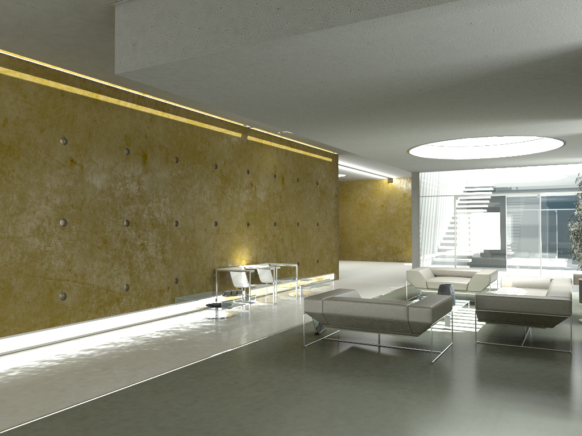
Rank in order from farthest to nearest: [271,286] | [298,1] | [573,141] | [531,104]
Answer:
[271,286] → [573,141] → [531,104] → [298,1]

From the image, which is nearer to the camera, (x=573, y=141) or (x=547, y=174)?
(x=573, y=141)

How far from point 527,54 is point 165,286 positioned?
19.0 feet

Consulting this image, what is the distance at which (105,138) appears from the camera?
6.72 metres

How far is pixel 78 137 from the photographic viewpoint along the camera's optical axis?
6344 millimetres

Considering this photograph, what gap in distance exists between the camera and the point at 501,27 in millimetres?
3312

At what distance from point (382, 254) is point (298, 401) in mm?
16293

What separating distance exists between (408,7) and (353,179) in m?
17.2

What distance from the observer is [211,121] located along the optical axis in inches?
342

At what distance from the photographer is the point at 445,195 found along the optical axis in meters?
11.8

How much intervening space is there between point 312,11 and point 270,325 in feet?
15.7

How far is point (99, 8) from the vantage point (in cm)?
438

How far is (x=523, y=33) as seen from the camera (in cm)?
342

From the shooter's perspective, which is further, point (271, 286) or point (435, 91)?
point (271, 286)

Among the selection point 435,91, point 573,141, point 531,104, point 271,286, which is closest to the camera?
point 435,91

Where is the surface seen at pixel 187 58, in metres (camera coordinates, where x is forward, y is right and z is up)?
(3.91, -0.80, 1.24)

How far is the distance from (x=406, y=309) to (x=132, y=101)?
15.5ft

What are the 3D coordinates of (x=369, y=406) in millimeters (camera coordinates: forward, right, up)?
(3907, 606, -1461)

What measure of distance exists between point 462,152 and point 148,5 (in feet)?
23.5

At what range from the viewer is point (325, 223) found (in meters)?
12.6

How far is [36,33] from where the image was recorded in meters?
4.95

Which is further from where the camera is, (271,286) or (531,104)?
(271,286)

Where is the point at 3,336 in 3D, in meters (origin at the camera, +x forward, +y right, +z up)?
(5.48, -3.13, -1.30)
